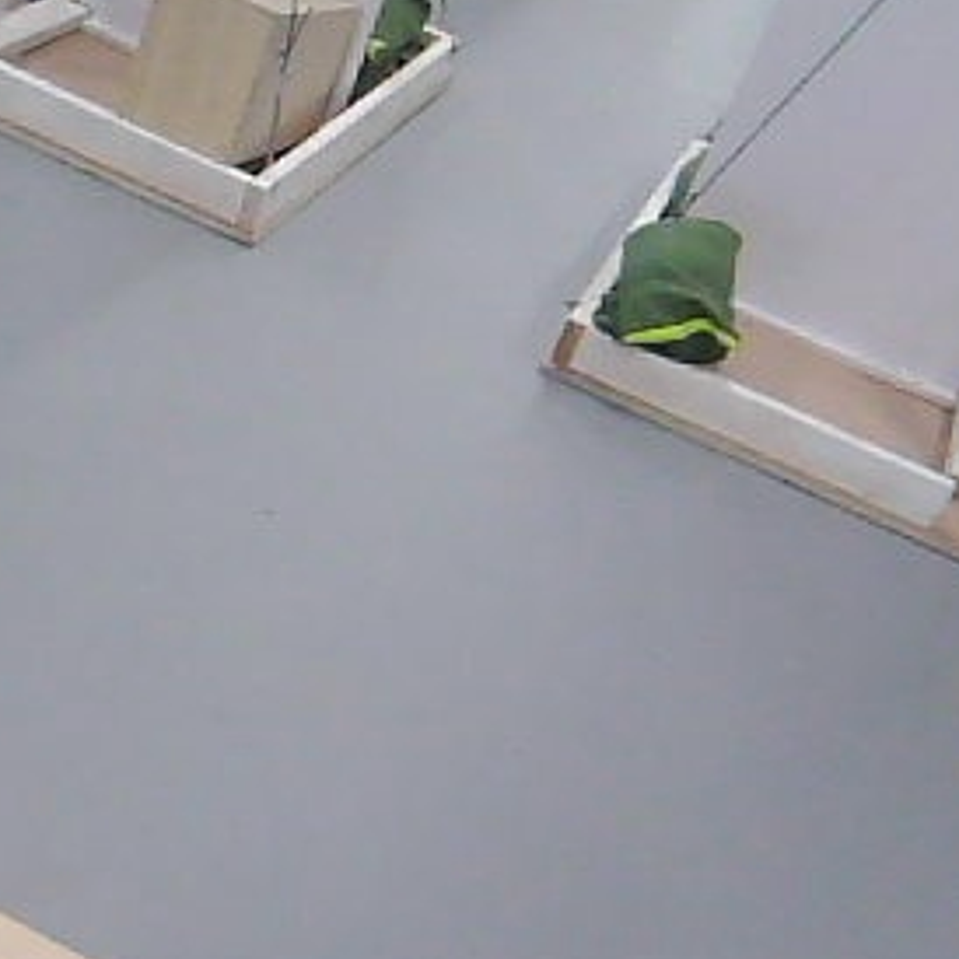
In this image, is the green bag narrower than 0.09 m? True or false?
false
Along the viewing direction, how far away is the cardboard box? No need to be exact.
Somewhere near 2.8 m.
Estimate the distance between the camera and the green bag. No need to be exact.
I'd estimate 2.7 m.
